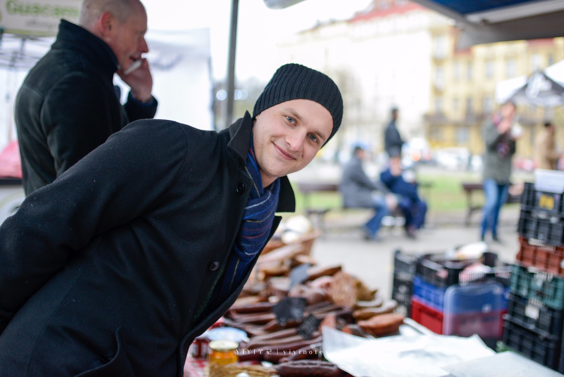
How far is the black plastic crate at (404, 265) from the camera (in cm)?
347.9
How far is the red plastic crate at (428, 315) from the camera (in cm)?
322.3
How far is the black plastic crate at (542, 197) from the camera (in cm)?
285.2
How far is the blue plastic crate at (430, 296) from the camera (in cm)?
319.1
